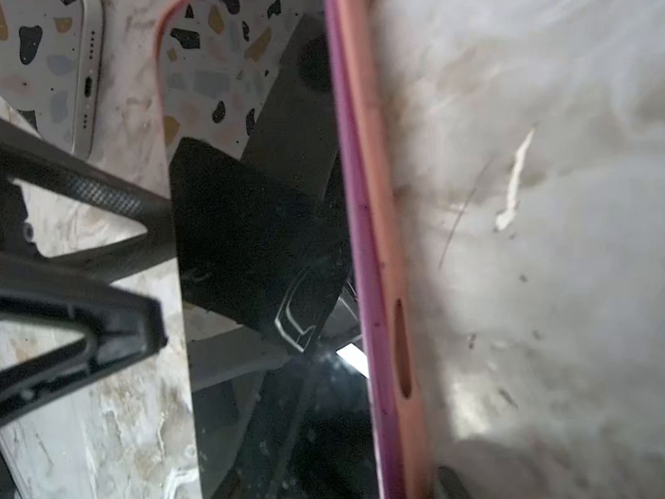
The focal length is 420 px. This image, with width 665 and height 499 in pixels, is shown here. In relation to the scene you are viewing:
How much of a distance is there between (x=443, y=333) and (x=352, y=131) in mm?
46

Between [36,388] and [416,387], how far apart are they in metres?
0.091

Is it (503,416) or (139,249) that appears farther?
(139,249)

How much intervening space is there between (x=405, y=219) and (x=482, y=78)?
0.032 m

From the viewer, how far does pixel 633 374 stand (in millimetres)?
73

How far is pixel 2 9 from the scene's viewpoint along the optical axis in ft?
0.717

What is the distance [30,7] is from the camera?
0.649 ft

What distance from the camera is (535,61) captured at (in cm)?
7.7

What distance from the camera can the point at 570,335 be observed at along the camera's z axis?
7.8cm

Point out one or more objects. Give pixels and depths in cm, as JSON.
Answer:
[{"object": "phone", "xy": [265, 241], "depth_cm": 10.5}]

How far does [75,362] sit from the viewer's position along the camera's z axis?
0.102 meters

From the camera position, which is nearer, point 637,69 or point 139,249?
point 637,69

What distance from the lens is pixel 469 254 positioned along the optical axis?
8.9 cm

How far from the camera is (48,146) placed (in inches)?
5.32

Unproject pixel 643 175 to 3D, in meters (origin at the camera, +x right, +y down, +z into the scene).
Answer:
(0.051, -0.011, 0.069)

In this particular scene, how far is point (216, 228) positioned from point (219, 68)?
39mm

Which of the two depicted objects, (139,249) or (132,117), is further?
(132,117)

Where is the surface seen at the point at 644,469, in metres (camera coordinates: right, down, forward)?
(0.055, 0.036, 0.073)
